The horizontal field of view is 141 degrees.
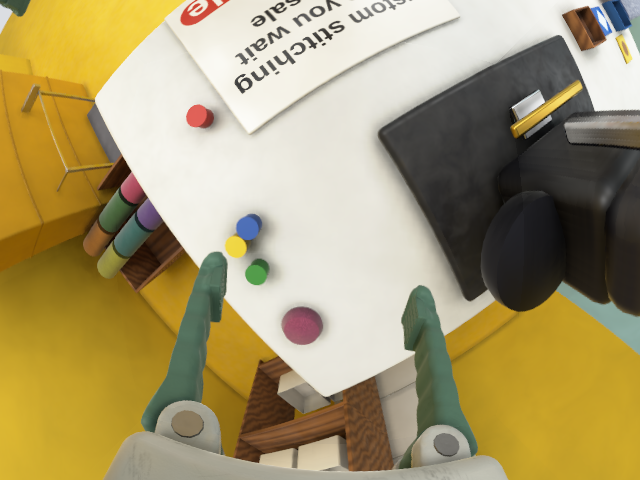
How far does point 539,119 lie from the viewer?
23.8 cm

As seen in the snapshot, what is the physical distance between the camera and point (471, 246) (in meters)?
0.37

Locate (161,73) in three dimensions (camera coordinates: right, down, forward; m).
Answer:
(-0.267, -0.280, 0.317)

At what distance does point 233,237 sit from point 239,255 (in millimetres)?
29

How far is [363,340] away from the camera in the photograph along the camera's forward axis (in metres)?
0.46

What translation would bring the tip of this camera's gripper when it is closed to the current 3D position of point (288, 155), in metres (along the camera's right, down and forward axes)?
(-0.045, -0.158, 0.190)

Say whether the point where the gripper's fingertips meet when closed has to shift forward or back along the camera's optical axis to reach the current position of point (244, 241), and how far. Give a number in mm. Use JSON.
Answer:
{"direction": "forward", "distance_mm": 194}

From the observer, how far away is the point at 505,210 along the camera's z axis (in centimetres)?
23.9

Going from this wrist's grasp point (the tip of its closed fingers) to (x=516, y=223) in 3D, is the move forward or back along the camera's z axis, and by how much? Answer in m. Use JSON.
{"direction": "forward", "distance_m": 0.047}

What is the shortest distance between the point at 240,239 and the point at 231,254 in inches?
1.13

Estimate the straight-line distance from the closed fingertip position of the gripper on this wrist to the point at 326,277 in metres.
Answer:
0.25

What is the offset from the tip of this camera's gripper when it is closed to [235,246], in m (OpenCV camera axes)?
(-0.123, -0.025, 0.195)

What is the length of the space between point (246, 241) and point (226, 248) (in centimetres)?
3.2

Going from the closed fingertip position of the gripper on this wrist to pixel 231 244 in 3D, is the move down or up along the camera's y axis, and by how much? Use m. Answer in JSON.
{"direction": "up", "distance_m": 0.028}

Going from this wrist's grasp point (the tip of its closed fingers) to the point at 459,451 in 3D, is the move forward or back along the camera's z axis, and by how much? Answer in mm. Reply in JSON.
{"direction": "back", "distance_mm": 121}

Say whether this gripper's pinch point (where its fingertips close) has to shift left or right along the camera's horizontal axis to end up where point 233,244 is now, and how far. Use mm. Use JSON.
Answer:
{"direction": "left", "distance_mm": 126}

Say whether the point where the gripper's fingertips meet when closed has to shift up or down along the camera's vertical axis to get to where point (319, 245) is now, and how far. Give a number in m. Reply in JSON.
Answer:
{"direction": "up", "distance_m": 0.026}

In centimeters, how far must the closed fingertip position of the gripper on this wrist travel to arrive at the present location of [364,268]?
25.2

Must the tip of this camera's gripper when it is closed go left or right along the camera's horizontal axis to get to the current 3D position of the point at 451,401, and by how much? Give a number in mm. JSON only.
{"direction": "right", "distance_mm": 51}

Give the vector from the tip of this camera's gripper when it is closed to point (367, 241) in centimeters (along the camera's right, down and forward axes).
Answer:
(7.5, -3.2, 22.8)
